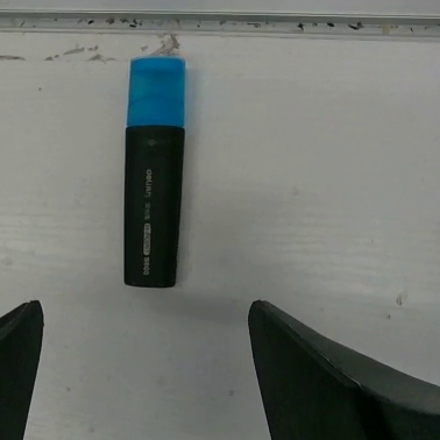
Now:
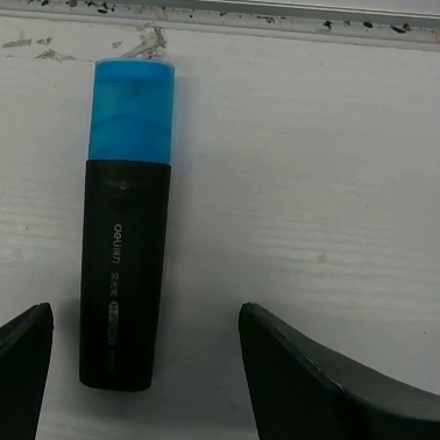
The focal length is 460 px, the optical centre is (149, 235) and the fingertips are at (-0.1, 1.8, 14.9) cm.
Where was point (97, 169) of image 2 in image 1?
[133, 132]
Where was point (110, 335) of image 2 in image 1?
[145, 248]
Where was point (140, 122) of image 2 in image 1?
[162, 99]
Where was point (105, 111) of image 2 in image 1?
[138, 93]
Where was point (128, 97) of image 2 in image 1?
[154, 82]
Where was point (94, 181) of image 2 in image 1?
[131, 140]
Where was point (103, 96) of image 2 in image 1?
[136, 82]
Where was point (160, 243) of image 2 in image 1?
[178, 183]
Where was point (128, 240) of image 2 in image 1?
[156, 180]
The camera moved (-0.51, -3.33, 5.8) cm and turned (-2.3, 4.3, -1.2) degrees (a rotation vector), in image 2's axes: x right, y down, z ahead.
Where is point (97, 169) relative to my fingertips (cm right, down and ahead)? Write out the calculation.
In image 1: (133, 132)
Lens distortion: small
Corrected for the turn = (133, 132) rotated by (2.3, -4.3, 1.2) degrees = (100, 111)
Disparity in y = 111 - 169 = -58 px
Pixels from centre = 111 - 235 = -124 px
Depth = (focal length * move down - pixels from centre * move ahead) / disparity = (460 * (-3.33) - (-124) * 5.8) / (-58) = (-1531.8 - (-719.2)) / (-58) = -812.6 / (-58) = 14.0 cm
Right of the camera = (x - centre x) * depth / focal length = (97 - 149) * 14.0 / 460 = -1.6 cm
Down from the camera = (y - centre y) * depth / focal length = (169 - 235) * 14.0 / 460 = -2.0 cm
From the fingertips = (right, down, depth) - fingertips = (-1.6, -2.0, 14.0) - (-0.1, 1.8, 14.9) = (-1.5, -3.8, -0.9) cm
Between the fingers? no
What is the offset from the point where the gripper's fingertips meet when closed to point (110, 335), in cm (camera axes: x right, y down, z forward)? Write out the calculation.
In image 1: (145, 248)
Lens distortion: small
Corrected for the turn = (145, 248) rotated by (2.3, -4.3, 1.2) degrees = (110, 229)
Disparity in y = 229 - 335 = -106 px
Pixels from centre = 229 - 235 = -6 px
Depth = (focal length * move down - pixels from centre * move ahead) / disparity = (460 * (-3.33) - (-6) * 5.8) / (-106) = (-1531.8 - (-34.8)) / (-106) = -1497 / (-106) = 14.1 cm
Right of the camera = (x - centre x) * depth / focal length = (110 - 149) * 14.1 / 460 = -1.2 cm
Down from the camera = (y - centre y) * depth / focal length = (335 - 235) * 14.1 / 460 = 3.1 cm
From the fingertips = (right, down, depth) - fingertips = (-1.2, 3.1, 14.1) - (-0.1, 1.8, 14.9) = (-1.1, 1.3, -0.8) cm
Between the fingers? yes
